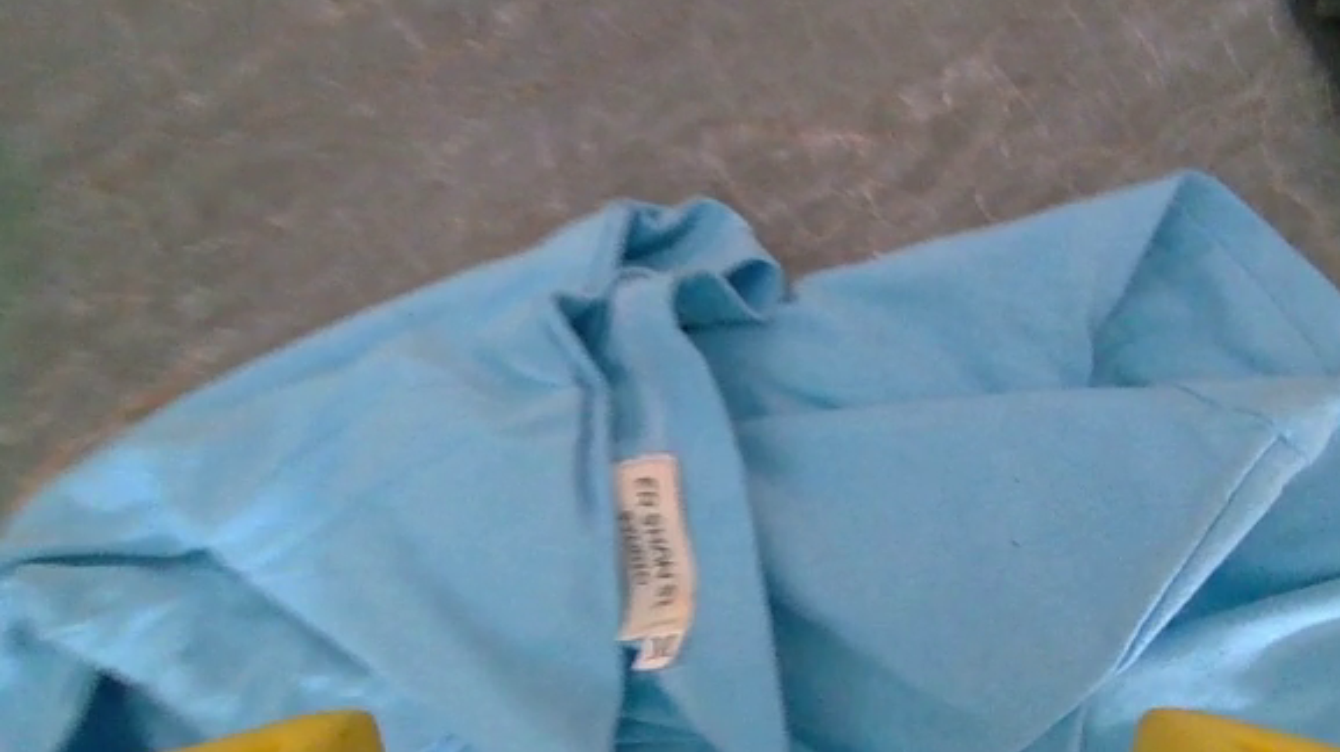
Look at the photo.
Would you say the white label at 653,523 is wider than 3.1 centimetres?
No.
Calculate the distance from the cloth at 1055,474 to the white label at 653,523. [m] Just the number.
0.08
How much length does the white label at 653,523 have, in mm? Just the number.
44
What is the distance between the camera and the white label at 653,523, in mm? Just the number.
194
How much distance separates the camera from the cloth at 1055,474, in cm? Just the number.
18
